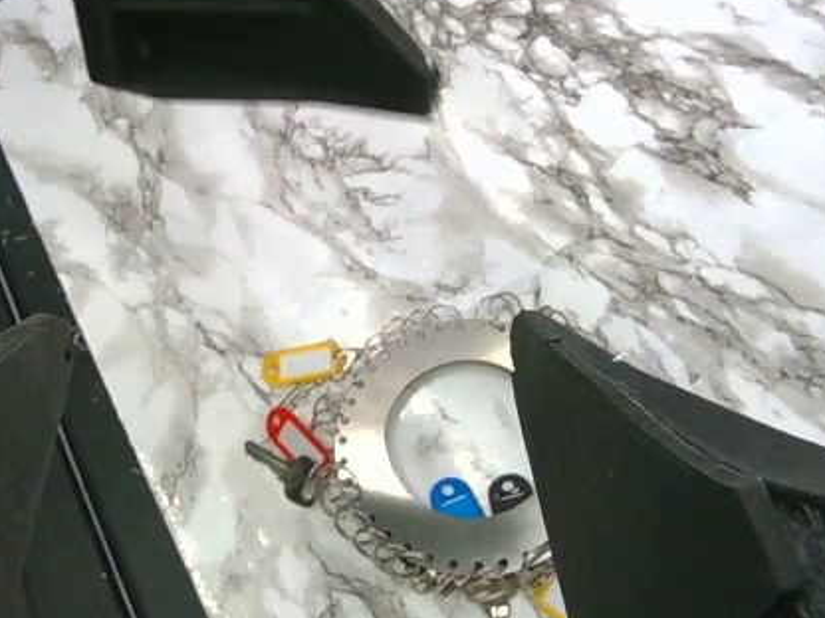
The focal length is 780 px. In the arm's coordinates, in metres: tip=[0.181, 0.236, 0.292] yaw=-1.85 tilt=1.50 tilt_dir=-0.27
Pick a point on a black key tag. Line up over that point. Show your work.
Black key tag: at (512, 490)
Going straight down, the gripper lands at: (414, 604)
Offset right in the picture ~ 0.053 m
Offset up in the picture ~ 0.051 m
Picture right, in the arm's axes = (cos(yaw), sin(yaw)) = (cos(-1.85), sin(-1.85)) = (-0.276, -0.961)
Picture up, in the arm's axes = (-sin(yaw), cos(yaw)) = (0.961, -0.276)
Move = offset right * picture right + offset up * picture up = 0.053 * (-0.276, -0.961) + 0.051 * (0.961, -0.276) = (0.034, -0.065) m
Goal = tip + move = (0.181, 0.236) + (0.034, -0.065) = (0.215, 0.171) m
Distance to move = sqrt(0.034**2 + (-0.065)**2) = 0.073 m
Lined up already (within 0.02 m)? 0.073 >= 0.02, so no
